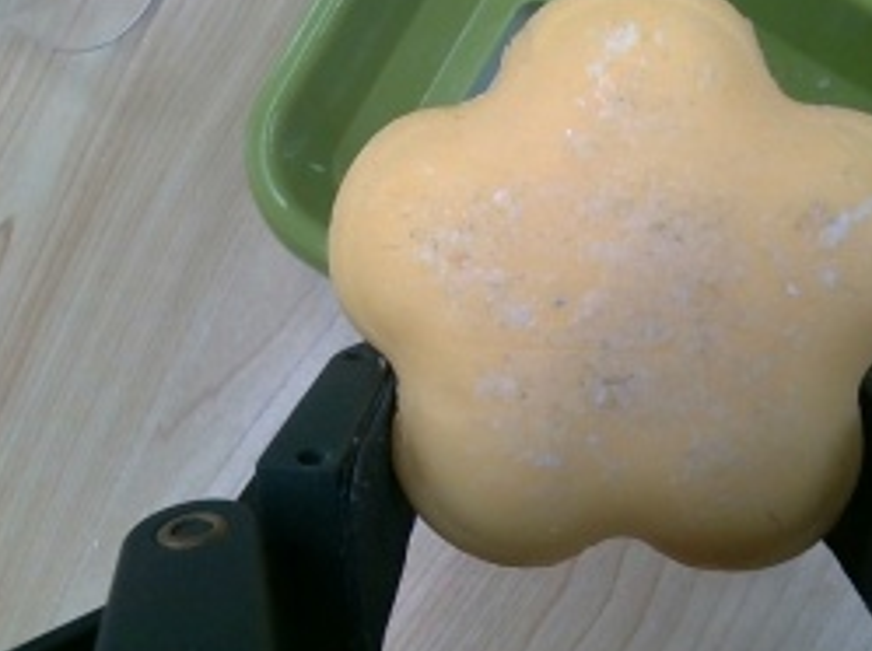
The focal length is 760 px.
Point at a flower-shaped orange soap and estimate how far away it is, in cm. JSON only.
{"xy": [642, 239], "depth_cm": 6.3}
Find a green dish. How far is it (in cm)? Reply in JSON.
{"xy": [404, 33], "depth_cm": 14.8}
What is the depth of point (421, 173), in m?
0.065
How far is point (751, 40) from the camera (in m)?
0.065
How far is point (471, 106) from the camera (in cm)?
6.7
